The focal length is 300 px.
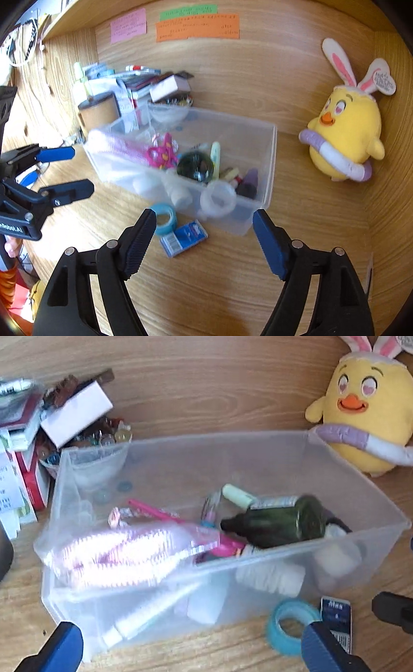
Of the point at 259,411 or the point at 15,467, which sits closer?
the point at 15,467

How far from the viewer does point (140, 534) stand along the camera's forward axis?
13.3 cm

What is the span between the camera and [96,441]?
29.8cm

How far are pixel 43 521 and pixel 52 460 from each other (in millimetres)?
66

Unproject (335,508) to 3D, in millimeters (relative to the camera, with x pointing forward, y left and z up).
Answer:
(285, -132, -1)

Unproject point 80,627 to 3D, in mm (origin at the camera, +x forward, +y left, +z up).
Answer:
(146, 71, -67)

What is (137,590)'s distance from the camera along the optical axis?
13.5cm

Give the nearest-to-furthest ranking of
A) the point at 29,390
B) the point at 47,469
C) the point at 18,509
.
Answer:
the point at 29,390, the point at 18,509, the point at 47,469

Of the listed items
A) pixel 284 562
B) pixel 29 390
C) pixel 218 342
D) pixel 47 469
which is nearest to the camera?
pixel 284 562

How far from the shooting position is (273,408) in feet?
1.430

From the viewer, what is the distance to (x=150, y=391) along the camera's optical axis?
14.12 inches

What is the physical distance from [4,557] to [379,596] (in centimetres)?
28.7

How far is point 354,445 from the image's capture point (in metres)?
0.336

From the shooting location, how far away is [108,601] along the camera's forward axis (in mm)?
138

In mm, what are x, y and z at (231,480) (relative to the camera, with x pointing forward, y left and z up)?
(327, -28, 26)

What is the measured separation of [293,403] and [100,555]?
1.340ft

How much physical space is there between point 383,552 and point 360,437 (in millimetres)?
172

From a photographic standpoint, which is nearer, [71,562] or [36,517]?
[71,562]

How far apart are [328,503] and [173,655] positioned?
217 mm

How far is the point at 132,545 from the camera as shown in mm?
131

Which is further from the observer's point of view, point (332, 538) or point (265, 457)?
point (265, 457)

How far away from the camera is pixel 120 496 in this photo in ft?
0.998

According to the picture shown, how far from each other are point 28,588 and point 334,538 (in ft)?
0.786
